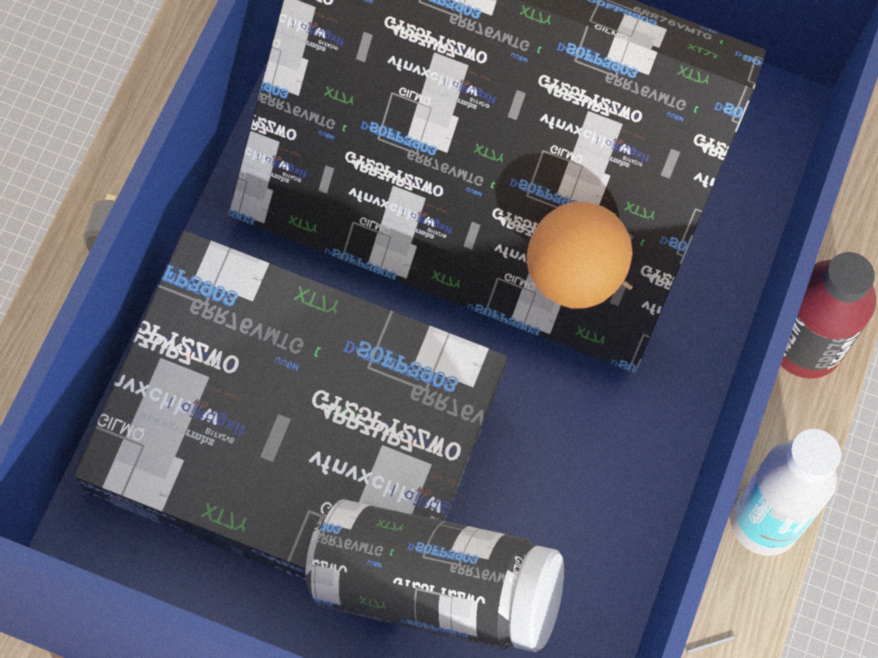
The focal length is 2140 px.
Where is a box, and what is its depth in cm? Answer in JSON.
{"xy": [282, 408], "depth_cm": 132.0}
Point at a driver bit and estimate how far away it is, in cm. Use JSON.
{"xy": [710, 645], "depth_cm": 136.5}
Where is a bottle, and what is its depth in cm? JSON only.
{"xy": [830, 315], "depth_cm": 137.6}
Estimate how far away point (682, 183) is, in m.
1.32
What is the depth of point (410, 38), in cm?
131.8
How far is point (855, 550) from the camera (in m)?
2.19
